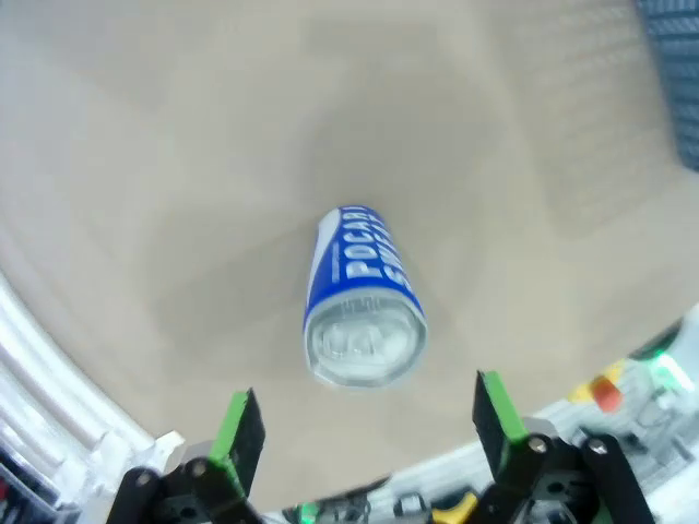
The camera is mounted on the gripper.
* **the spot at pixel (x=269, y=316) camera distance:** 301 millimetres.
* **the spot at pixel (x=249, y=34) observed depth:** 217 millimetres.
* **camera range to the spot at pixel (x=13, y=240):** 264 millimetres.
* **farther item, the spot at pixel (x=372, y=435) vs the spot at pixel (x=364, y=38):** The spot at pixel (x=372, y=435).
* **distance from camera to the spot at pixel (x=369, y=247):** 190 millimetres.
* **the spot at pixel (x=637, y=54) camera distance:** 218 millimetres.
* **d(the spot at pixel (x=637, y=54), the spot at pixel (x=369, y=247)):** 268 millimetres.
